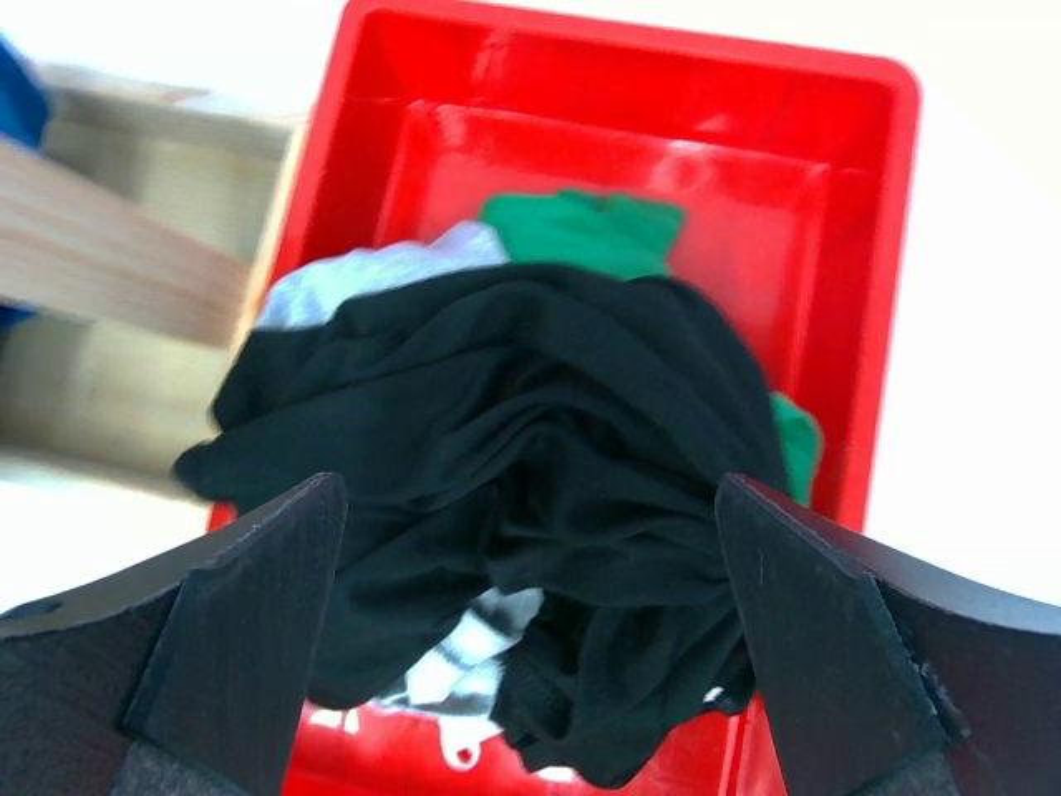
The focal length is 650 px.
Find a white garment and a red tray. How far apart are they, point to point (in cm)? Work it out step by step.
White garment: pixel (307, 297), depth ~ 28.7 cm
Red tray: pixel (455, 103), depth ~ 39.0 cm
Difference in the image plane ~ 14.4 cm
Depth difference = 39.0 - 28.7 = 10.3 cm
Total distance = sqrt(difference in the image plane**2 + depth difference**2) = sqrt(14.4**2 + 10.3**2) = 17.7 cm
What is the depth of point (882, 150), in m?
0.305
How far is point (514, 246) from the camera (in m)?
0.293
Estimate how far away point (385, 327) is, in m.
0.253
